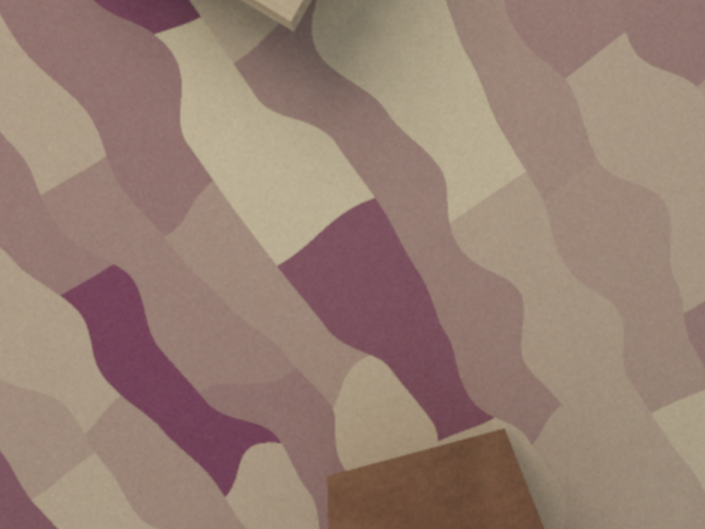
1. Estimate depth: the spot at x=48, y=332.
A: 24.5 cm
B: 15.1 cm
C: 39.7 cm
D: 9.3 cm
B
2. I want to know how far the spot at x=350, y=456 is from the camera.
A: 9.2 cm
B: 16.3 cm
B
3. Depth estimate for the spot at x=131, y=408, please.
A: 15.7 cm
B: 33.2 cm
A
4. How far off is the spot at x=33, y=286 from whoever took this picture?
A: 40.9 cm
B: 20.8 cm
C: 14.8 cm
D: 29.1 cm
C
5. What's the depth to the spot at x=465, y=511?
A: 8.2 cm
B: 43.2 cm
C: 14.3 cm
D: 24.8 cm
C
